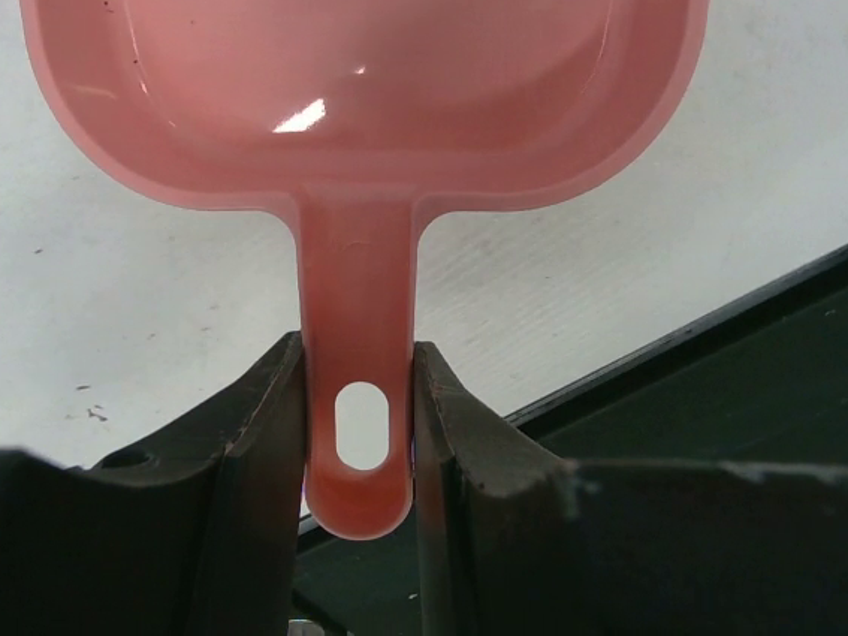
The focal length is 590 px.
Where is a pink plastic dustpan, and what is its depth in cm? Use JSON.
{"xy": [359, 78], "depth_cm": 14.6}
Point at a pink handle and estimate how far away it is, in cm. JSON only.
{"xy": [356, 243], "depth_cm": 13.1}
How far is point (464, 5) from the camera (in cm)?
14.0
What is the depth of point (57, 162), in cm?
18.8
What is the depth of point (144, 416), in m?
0.25
